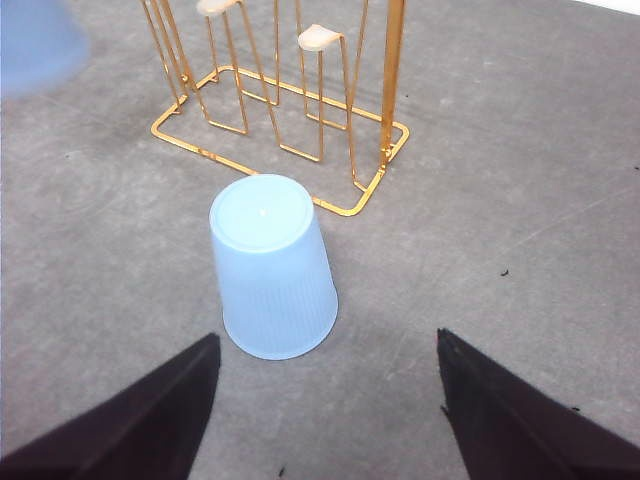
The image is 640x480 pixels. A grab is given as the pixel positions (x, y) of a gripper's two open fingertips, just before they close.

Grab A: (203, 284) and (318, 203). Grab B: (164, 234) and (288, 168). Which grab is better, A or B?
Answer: A

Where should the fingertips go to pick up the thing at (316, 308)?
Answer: [[198, 269], [339, 240]]

